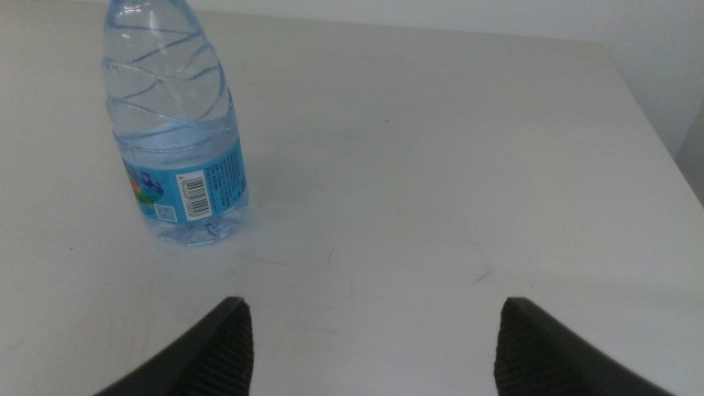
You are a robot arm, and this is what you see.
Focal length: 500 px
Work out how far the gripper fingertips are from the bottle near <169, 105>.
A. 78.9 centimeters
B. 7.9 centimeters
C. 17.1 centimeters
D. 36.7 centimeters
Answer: C
